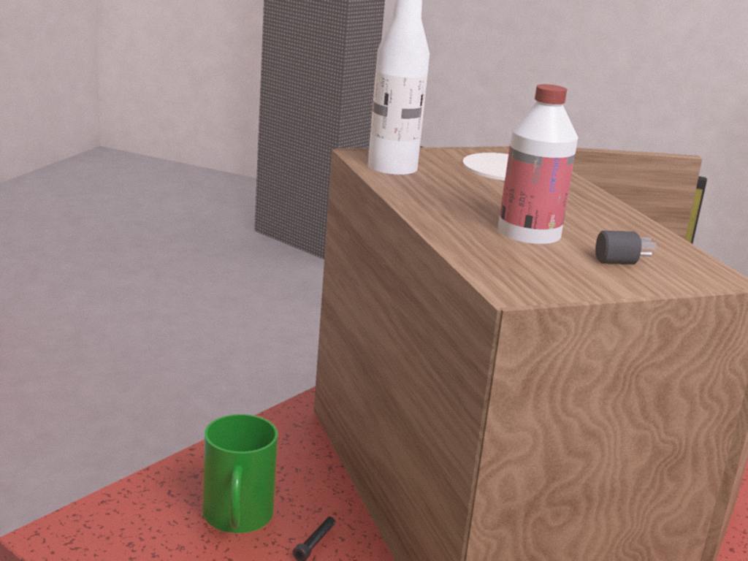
Work out how far the mug located at x=239, y=473 is from the camera's viewpoint. Report lengths in inches. Number only.
=> 42.9
What's the distance to the bottle located at x=538, y=170 from the camera position (inches)? Number only.
=> 38.4
Estimate how far from the lens the plug located at x=621, y=247 is. Report lengths in inches. Number only.
=> 37.5
Compute the depth of the bolt located at x=313, y=540 in camera coordinates. Report lengths in inches. Number only.
=> 44.1
